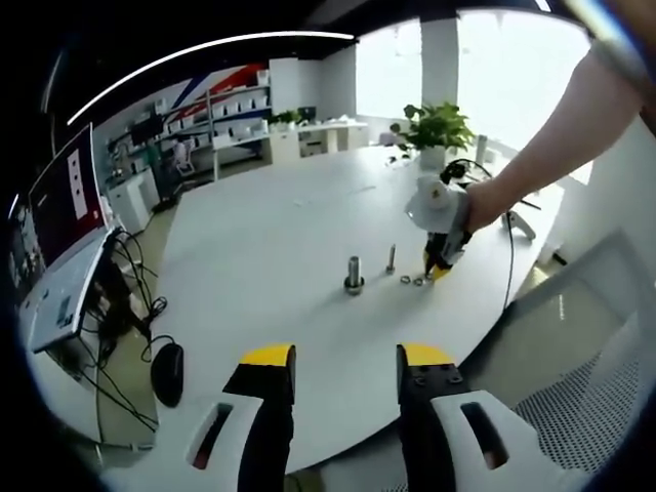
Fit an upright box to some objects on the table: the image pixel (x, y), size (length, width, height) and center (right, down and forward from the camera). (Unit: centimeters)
1. large metal bolt: [354, 282]; [3.0, 2.2, 6.7]; [4.2, 5.4, 35.0] cm

